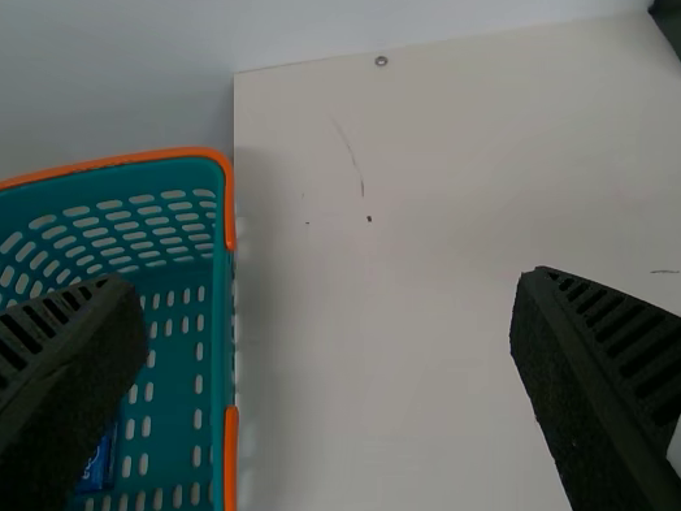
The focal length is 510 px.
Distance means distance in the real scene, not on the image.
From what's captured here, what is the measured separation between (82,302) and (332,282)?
1.141 ft

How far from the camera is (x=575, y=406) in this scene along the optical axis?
3.23 inches

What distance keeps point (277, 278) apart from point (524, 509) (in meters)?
0.263

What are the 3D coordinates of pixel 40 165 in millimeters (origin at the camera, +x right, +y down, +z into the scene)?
(-395, -119, 680)

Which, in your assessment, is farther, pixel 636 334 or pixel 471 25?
pixel 471 25

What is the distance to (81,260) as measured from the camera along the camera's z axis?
0.579 metres

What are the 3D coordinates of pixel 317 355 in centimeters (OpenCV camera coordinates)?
(-1.8, 8.2, 42.0)

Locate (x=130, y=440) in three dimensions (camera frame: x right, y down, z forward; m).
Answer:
(-0.221, 0.194, 0.548)

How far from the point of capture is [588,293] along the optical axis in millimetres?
98

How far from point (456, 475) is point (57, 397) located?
337mm

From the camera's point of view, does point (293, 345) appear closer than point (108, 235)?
Yes

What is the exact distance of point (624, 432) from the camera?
7.0cm

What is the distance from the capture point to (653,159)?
461 millimetres

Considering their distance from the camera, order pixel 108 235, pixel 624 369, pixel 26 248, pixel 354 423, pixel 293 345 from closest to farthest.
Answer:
pixel 624 369, pixel 354 423, pixel 293 345, pixel 26 248, pixel 108 235

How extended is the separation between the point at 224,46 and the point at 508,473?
19.38 inches

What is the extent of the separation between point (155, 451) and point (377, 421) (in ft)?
0.909

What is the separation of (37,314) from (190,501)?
483 mm

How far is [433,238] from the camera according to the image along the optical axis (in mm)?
454

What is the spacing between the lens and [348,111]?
0.536 metres

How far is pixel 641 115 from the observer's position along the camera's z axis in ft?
1.590

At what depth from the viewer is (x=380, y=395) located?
398 millimetres

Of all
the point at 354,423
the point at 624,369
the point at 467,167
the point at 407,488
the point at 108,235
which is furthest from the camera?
the point at 108,235

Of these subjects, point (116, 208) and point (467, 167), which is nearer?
point (467, 167)
